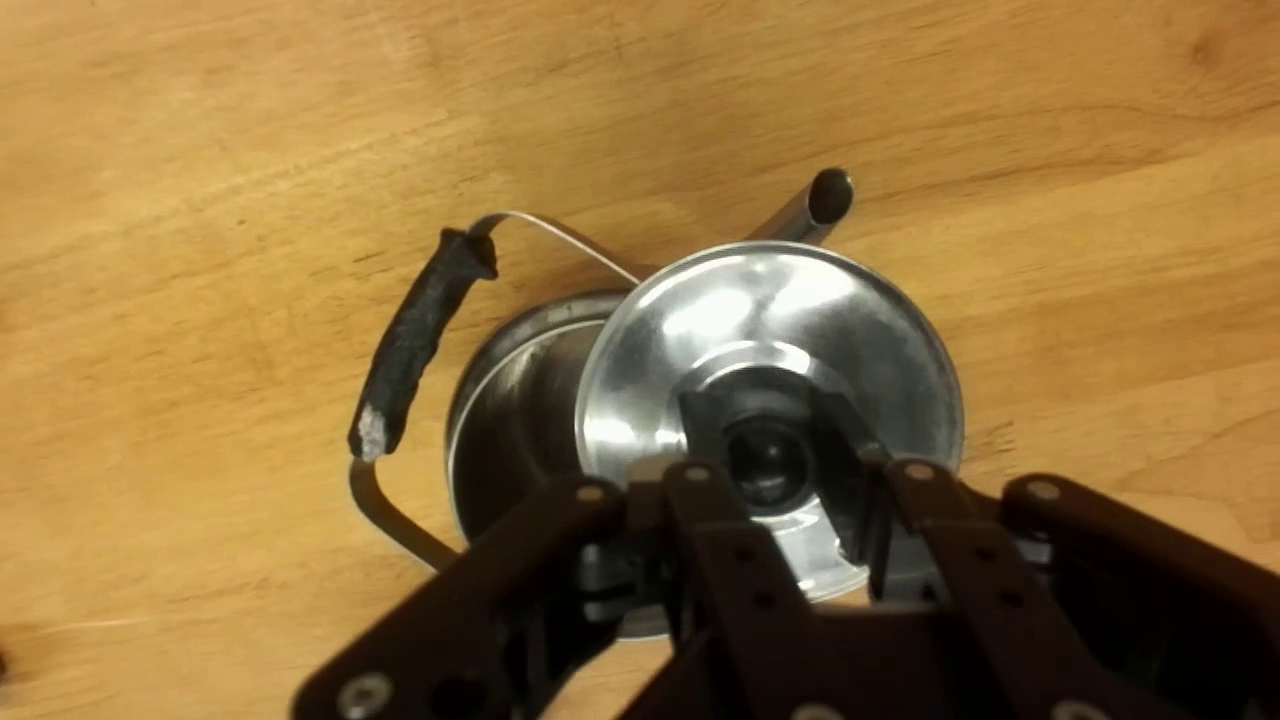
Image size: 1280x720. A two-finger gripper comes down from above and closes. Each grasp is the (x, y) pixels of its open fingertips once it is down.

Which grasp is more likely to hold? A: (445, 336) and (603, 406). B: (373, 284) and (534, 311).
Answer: B

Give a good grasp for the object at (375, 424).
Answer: [[385, 263], [518, 334]]

